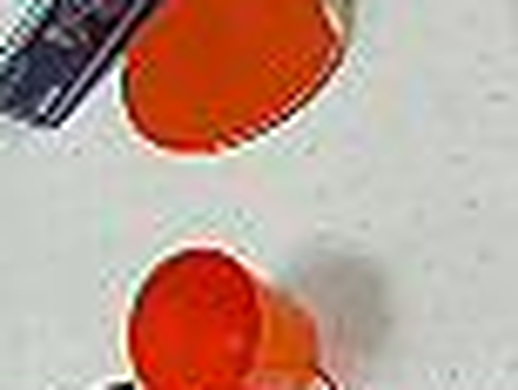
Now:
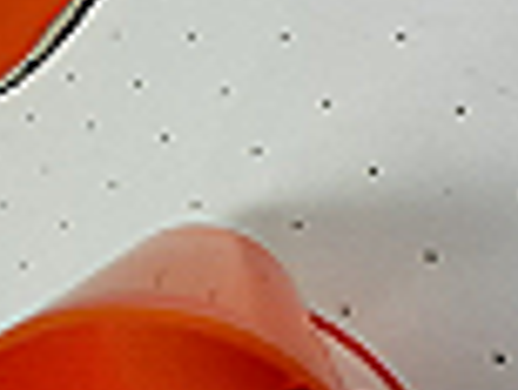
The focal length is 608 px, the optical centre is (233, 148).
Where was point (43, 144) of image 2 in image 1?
[203, 203]
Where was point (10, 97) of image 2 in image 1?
[187, 160]
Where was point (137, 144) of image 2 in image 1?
[263, 237]
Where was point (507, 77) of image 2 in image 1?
[468, 312]
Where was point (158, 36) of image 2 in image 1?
[297, 179]
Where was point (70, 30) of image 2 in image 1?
[243, 140]
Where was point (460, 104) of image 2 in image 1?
[442, 313]
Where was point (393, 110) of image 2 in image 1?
[409, 298]
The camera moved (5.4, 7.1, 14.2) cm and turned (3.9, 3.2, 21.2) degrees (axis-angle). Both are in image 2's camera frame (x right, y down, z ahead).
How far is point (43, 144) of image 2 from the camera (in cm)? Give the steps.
Same point in image 1: (203, 203)
Lens distortion: small
With the camera's turn undone = (203, 203) rotated by (-3.9, -3.2, -21.2) degrees = (199, 258)
Disparity in x = 199 - 43 = 156 px
Pixels from centre = 199 - 233 = -34 px
Depth = (focal length * move right - pixels from centre * move ahead) / disparity = (608 * 5.4 - (-34) * 14.2) / 156 = (3283.2 - (-482.8)) / 156 = 3766 / 156 = 24.1 cm
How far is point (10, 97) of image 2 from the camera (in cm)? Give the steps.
Same point in image 1: (187, 160)
Lens distortion: small
With the camera's turn undone = (187, 160) rotated by (-3.9, -3.2, -21.2) degrees = (168, 223)
Disparity in x = 168 - 10 = 158 px
Pixels from centre = 168 - 233 = -65 px
Depth = (focal length * move right - pixels from centre * move ahead) / disparity = (608 * 5.4 - (-65) * 14.2) / 158 = (3283.2 - (-923)) / 158 = 4206.2 / 158 = 26.6 cm
